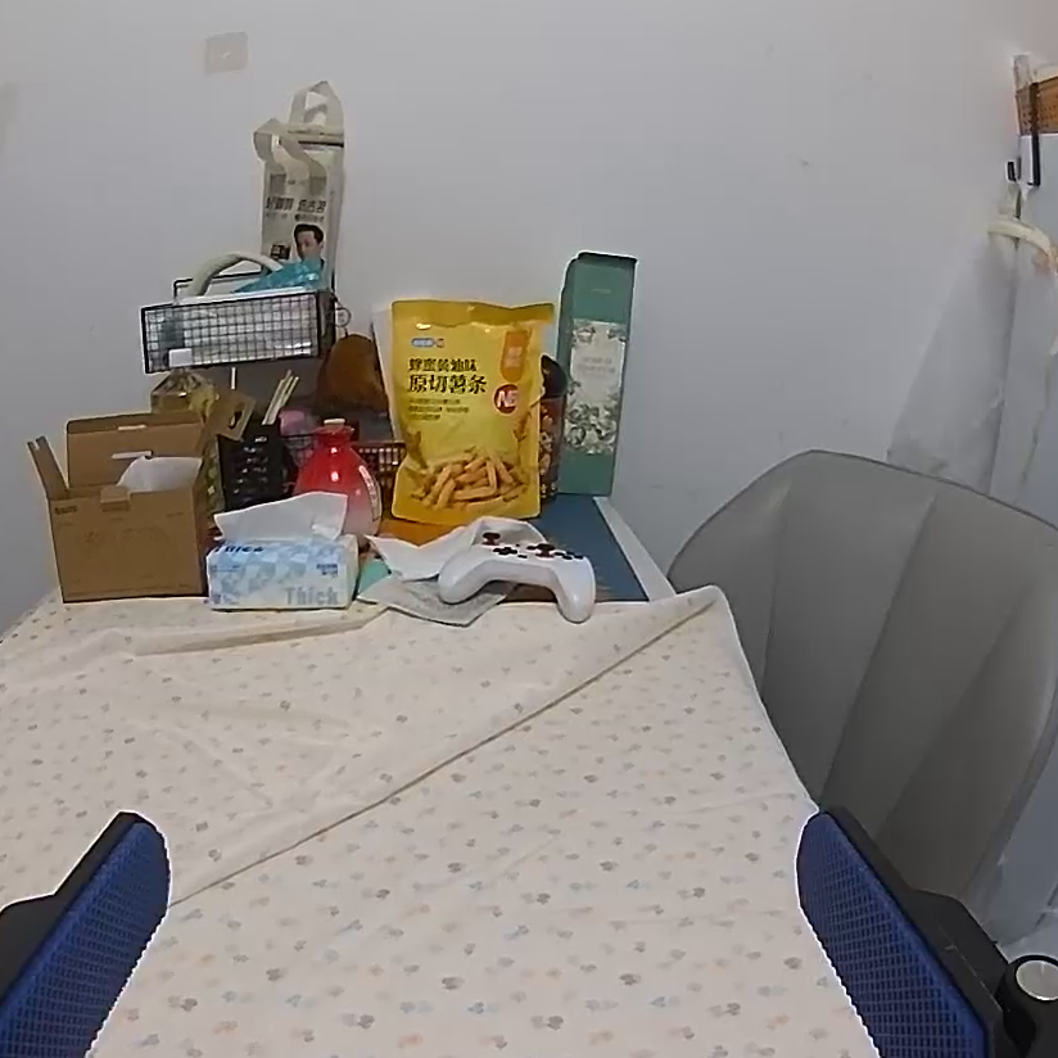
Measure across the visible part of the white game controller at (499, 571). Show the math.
Actual size ≈ 14.7 cm
Edge pixels: (446, 563), (594, 586)
Apparent size = √((594 - 446)² + (586 - 563)²) = 150 px
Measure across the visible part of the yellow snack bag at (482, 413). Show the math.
Actual size ≈ 17.9 cm
Edge pixels: (395, 412), (538, 415)
Apparent size = √((538 - 395)² + (415 - 412)²) = 143 px
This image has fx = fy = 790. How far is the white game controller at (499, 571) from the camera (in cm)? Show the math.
Depth = focal length · actual size / apparent size = 790 · 14.7 / 150 = 77.4 cm
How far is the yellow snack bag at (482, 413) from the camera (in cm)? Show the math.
Depth = focal length · actual size / apparent size = 790 · 17.9 / 143 = 98.9 cm
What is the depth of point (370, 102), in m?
0.995
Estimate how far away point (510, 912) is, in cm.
40.5
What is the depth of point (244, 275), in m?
1.021
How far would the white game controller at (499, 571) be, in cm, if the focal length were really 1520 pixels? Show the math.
Depth = focal length · actual size / apparent size = 1520 · 14.7 / 150 = 149.0 cm
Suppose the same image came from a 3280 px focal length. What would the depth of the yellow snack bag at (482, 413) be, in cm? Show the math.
Depth = focal length · actual size / apparent size = 3280 · 17.9 / 143 = 410.6 cm
